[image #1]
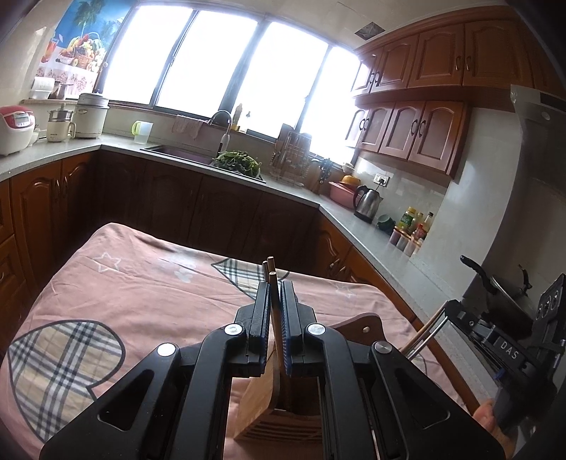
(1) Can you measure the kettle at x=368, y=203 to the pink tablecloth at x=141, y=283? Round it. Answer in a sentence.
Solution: They're about 56 in apart.
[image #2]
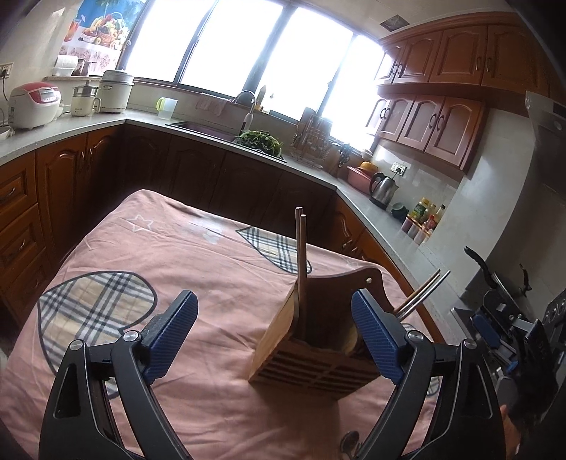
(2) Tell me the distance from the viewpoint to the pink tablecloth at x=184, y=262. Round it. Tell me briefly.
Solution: Estimated at 14 in.
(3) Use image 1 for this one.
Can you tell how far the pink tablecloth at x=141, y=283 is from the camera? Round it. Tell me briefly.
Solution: Maybe 13 in.
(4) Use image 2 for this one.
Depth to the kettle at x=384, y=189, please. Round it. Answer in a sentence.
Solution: The camera is 54 in from the kettle at x=384, y=189.
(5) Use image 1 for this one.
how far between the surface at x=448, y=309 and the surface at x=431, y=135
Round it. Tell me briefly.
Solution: About 44 in.
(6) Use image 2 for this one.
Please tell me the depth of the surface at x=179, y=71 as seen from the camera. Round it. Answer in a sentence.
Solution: I'd estimate 56 in.
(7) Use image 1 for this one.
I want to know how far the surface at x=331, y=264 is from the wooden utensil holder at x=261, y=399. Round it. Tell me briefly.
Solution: roughly 36 in
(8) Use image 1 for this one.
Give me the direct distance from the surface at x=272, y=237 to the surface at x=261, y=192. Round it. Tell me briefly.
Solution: approx 12 in
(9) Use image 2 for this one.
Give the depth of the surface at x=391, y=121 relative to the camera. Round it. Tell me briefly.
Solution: About 51 in from the camera.
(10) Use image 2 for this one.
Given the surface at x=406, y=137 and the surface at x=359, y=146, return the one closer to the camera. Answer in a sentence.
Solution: It looks like the surface at x=406, y=137 is nearer.
